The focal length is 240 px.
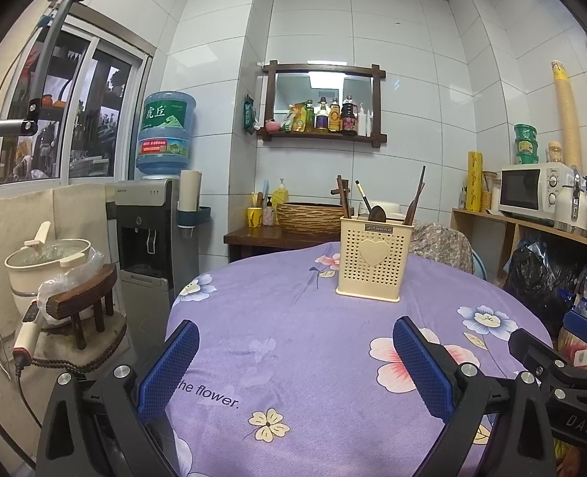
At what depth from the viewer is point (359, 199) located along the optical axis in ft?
4.61

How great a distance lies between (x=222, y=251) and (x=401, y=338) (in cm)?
111.7

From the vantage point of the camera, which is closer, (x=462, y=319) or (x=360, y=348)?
(x=360, y=348)

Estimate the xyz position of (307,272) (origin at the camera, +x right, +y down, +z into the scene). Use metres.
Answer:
(0.034, 0.083, 0.588)

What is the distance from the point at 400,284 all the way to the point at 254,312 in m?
0.28

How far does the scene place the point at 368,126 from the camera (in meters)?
1.25

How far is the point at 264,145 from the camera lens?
1419mm

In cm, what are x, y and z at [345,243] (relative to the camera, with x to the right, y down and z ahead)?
(9.9, 0.9, 45.2)

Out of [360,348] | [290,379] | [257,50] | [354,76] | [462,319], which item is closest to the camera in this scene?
[290,379]

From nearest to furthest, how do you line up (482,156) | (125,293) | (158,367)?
(158,367) < (125,293) < (482,156)

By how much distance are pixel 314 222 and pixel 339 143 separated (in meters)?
0.63

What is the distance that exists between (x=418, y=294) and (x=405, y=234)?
0.16 m

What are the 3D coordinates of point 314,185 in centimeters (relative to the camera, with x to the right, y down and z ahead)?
(12.7, -31.8, 142.2)

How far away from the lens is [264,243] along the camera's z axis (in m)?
1.04

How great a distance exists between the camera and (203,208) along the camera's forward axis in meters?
1.04

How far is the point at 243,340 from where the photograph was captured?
0.997 ft

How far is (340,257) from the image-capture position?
18.23 inches

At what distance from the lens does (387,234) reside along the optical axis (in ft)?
1.38

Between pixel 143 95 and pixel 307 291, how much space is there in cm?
126.9

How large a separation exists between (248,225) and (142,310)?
0.73 metres

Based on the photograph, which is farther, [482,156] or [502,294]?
[482,156]

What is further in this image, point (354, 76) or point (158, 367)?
point (354, 76)

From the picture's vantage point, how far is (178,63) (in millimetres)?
994
